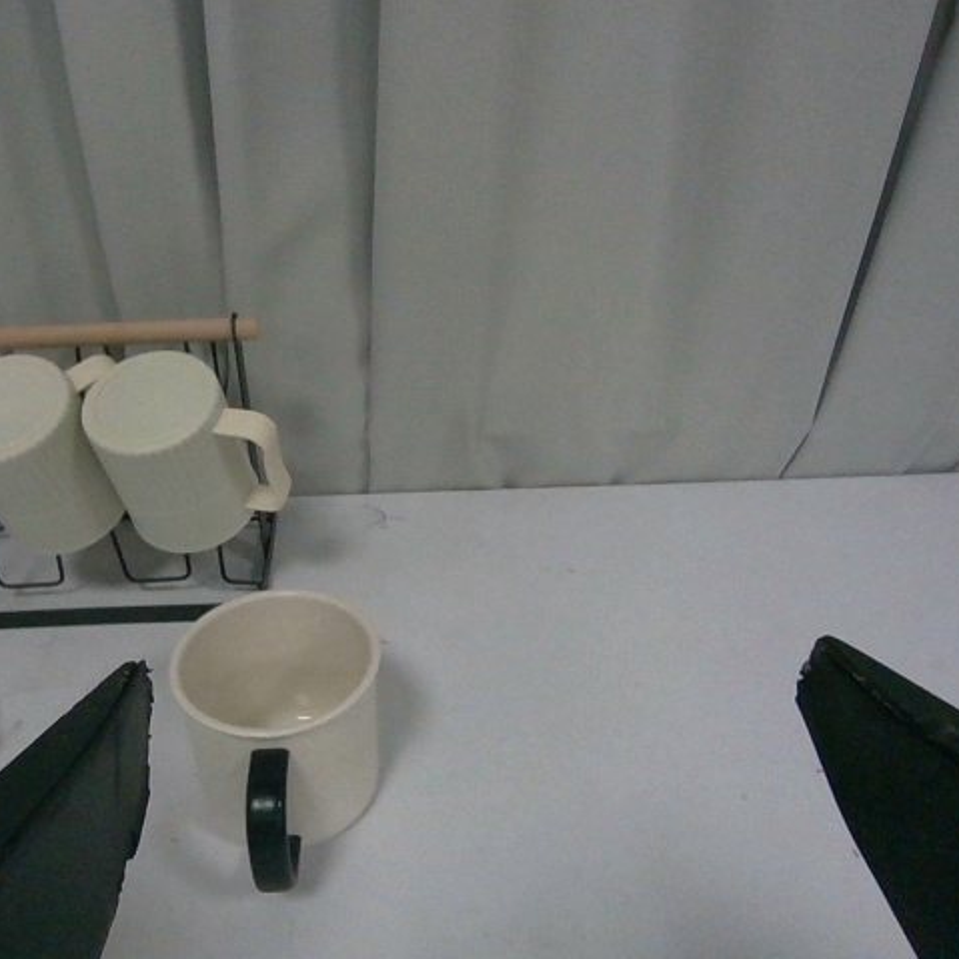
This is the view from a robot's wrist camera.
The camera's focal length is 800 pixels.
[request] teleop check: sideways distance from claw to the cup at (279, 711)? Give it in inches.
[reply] Left by 2.4 in.
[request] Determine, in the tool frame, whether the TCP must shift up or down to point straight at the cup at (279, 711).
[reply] Down.
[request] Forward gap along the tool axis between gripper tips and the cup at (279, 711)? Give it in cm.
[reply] ~22.9 cm.
